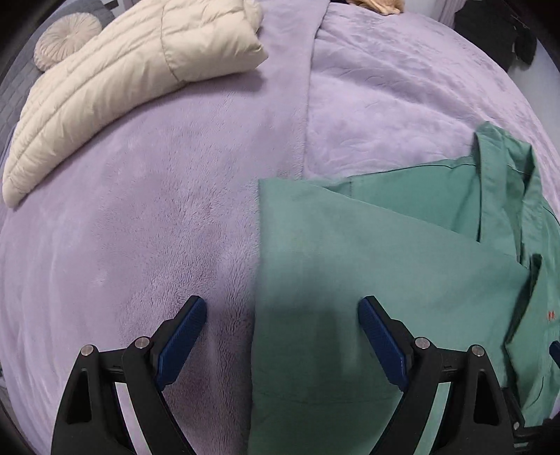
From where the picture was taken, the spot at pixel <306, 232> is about 11.1 cm away.
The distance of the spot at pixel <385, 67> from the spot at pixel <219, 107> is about 19.4 cm.
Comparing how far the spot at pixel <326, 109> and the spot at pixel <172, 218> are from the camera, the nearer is the spot at pixel <172, 218>.
